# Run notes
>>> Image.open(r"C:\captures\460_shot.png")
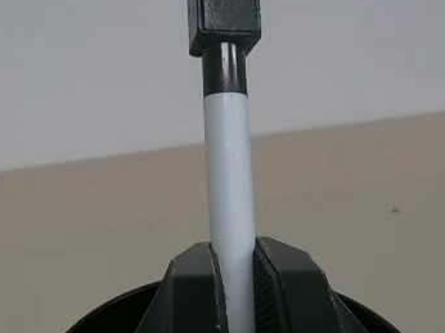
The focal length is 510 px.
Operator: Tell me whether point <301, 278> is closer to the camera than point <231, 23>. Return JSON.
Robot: {"result": true}
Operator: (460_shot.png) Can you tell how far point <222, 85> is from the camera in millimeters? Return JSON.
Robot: {"result_mm": 104}
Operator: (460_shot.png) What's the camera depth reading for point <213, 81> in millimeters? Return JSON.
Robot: {"result_mm": 105}
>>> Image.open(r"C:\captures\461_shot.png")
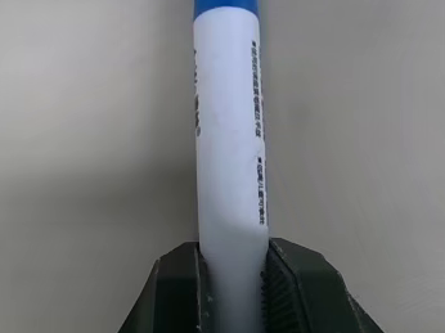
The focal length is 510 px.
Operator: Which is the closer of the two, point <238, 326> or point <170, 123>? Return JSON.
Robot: {"result": "point <238, 326>"}
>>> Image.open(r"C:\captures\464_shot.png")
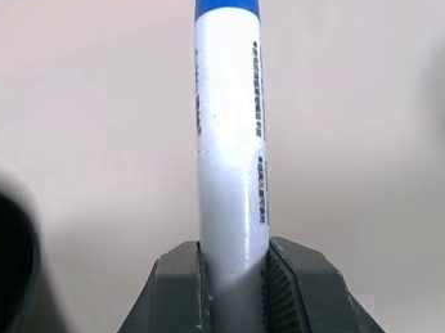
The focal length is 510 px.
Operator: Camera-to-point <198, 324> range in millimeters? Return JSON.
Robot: {"result_mm": 65}
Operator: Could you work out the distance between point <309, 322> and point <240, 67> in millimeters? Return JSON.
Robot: {"result_mm": 50}
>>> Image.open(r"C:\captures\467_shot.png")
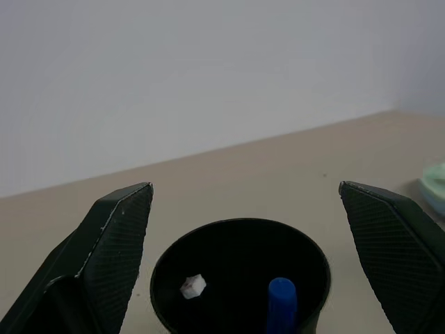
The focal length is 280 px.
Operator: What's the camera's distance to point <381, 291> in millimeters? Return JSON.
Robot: {"result_mm": 77}
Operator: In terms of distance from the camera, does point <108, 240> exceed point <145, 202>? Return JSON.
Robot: {"result": false}
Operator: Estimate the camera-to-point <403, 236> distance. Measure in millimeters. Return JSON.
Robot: {"result_mm": 67}
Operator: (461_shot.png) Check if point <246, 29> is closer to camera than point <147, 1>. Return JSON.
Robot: {"result": true}
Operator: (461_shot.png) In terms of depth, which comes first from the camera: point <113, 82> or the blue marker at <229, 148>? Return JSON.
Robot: {"result": "blue marker at <229, 148>"}
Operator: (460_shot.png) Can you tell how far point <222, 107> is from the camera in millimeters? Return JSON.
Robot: {"result_mm": 103}
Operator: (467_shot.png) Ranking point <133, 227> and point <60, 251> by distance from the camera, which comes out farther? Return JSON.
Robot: {"result": "point <133, 227>"}
